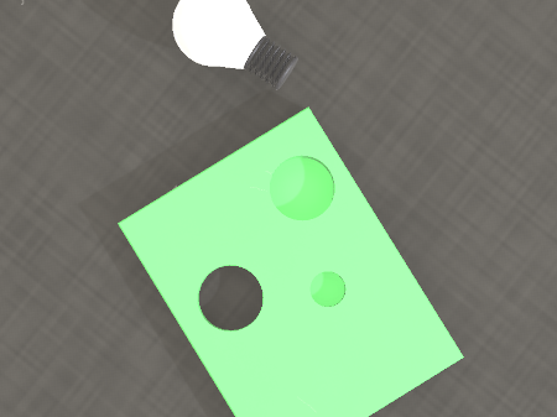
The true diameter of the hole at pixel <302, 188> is 23 millimeters.
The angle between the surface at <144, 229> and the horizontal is 0°.
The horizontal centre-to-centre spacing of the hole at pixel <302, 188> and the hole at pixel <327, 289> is 36 millimeters.
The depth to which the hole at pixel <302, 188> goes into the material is 6 millimeters.
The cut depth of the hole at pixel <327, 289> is 4 millimeters.
